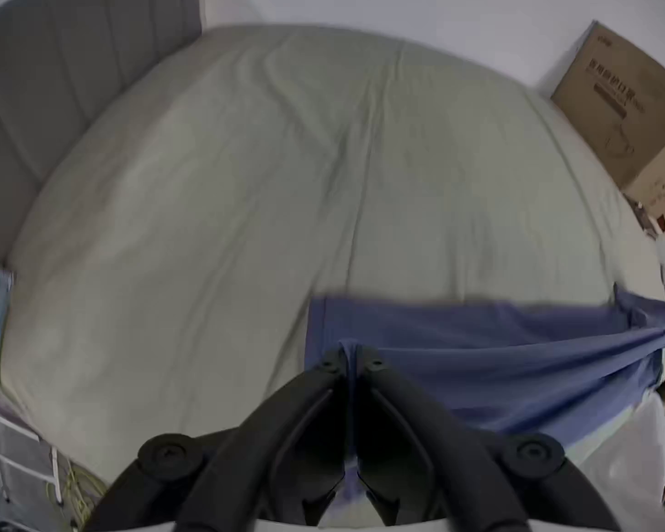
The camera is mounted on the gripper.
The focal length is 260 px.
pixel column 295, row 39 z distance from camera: 54 centimetres
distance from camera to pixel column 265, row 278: 23 centimetres
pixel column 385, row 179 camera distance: 31 centimetres
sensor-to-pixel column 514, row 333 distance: 23 centimetres
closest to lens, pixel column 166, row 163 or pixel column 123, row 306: pixel column 123, row 306
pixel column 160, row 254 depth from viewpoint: 23 centimetres
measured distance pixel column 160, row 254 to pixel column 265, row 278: 12 centimetres
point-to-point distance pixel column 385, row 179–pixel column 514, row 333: 24 centimetres
